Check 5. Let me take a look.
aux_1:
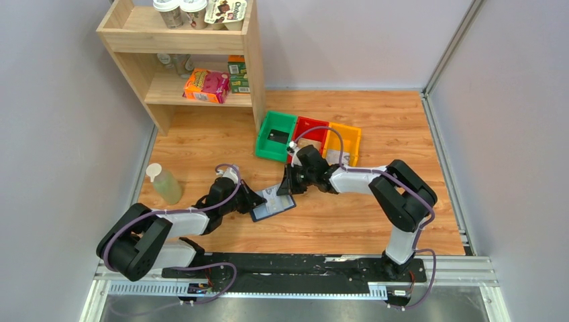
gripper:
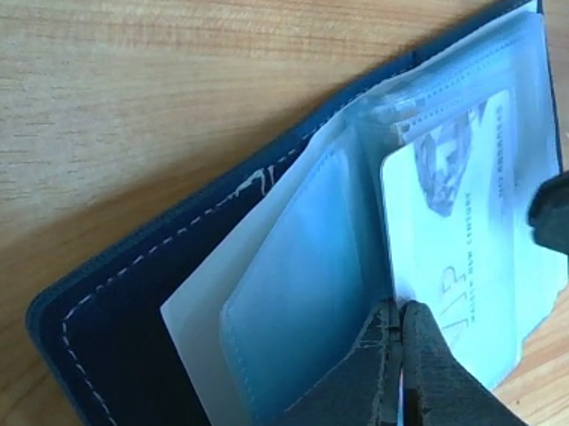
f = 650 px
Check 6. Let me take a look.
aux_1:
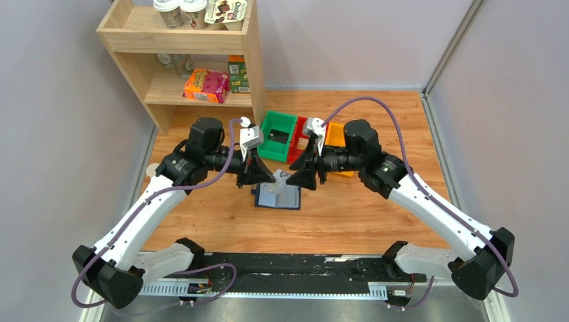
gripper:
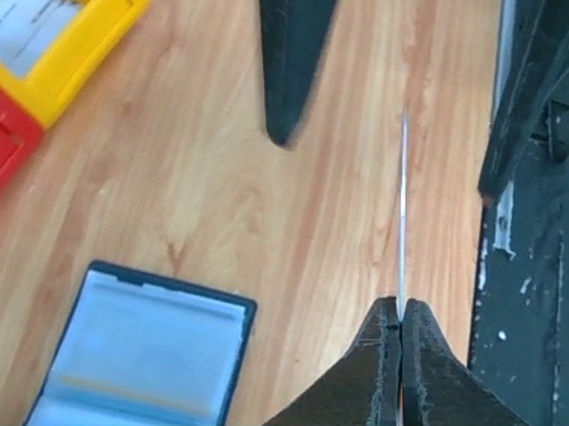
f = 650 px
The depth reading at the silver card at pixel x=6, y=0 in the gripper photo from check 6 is 18.8 in.
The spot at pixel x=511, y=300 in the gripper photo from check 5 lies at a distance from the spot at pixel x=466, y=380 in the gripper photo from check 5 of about 3.6 in.
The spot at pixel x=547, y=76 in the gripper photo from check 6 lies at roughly 4.9 in from the camera.
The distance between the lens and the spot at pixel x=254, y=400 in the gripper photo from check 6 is 15.8 in.
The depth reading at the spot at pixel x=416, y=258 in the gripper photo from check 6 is 17.7 in.
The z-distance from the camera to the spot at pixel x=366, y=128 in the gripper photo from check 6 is 19.1 in.
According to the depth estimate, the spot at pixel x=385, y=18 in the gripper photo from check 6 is 20.8 in from the camera.
